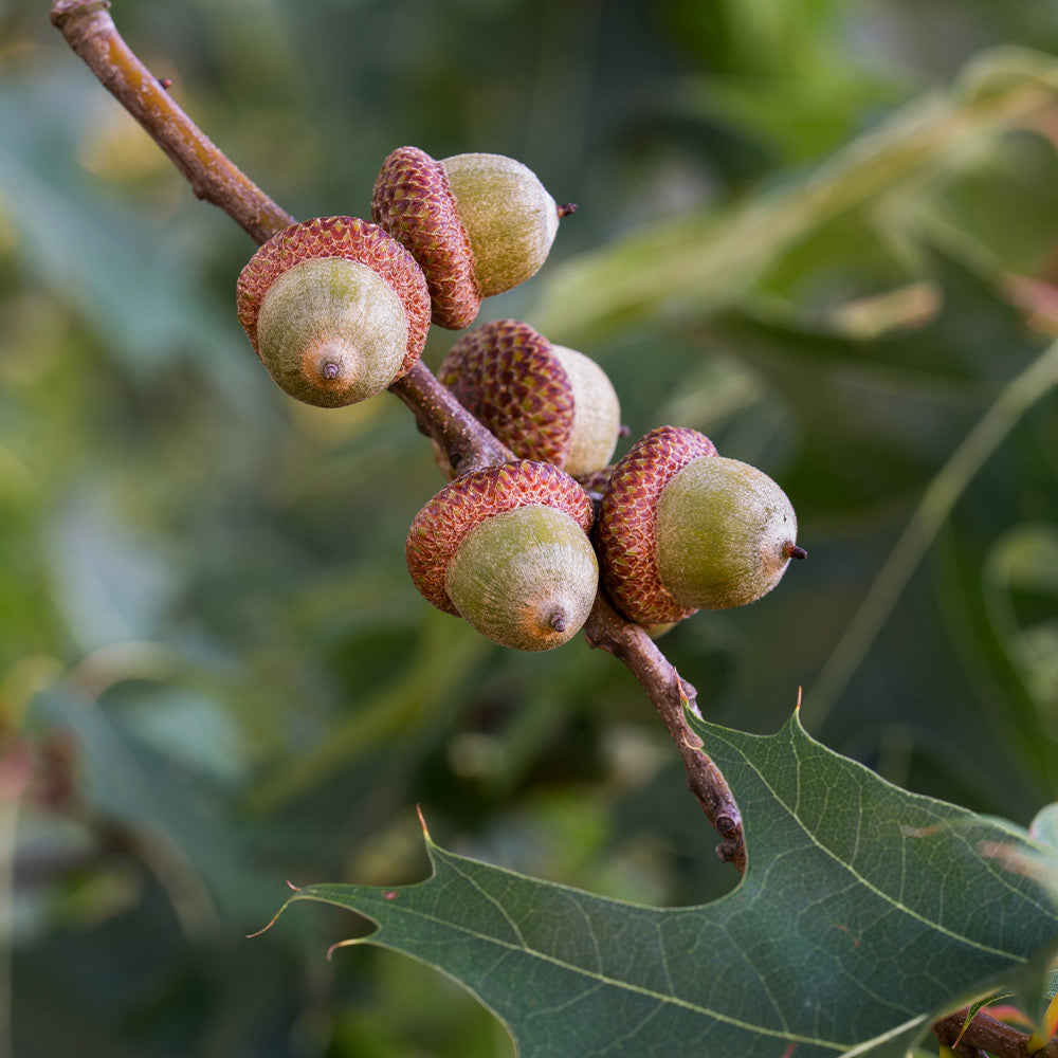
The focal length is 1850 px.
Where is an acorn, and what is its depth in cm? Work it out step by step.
Position in the image: (691, 530)
Opposite edges: (596, 528), (795, 532)
Apparent size = √((795 - 596)² + (532 - 528)²) = 199 px
Physical size ≈ 1.6 cm
Distance from the camera = focal length · physical size / apparent size = 1850 · 1.6 / 199 = 14.9 cm
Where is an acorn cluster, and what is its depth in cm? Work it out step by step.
Position in the image: (525, 401)
Opposite edges: (322, 219), (698, 608)
Apparent size = √((698 - 322)² + (608 - 219)²) = 541 px
Physical size ≈ 4.3 cm
Distance from the camera = focal length · physical size / apparent size = 1850 · 4.3 / 541 = 14.7 cm
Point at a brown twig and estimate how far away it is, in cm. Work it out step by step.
Position in the image: (673, 717)
Opposite edges: (601, 593), (745, 870)
Apparent size = √((745 - 601)² + (870 - 593)²) = 312 px
Physical size ≈ 2.4 cm
Distance from the camera = focal length · physical size / apparent size = 1850 · 2.4 / 312 = 14.2 cm
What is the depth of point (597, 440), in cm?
16.4
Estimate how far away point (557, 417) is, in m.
0.158
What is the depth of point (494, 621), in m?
0.144
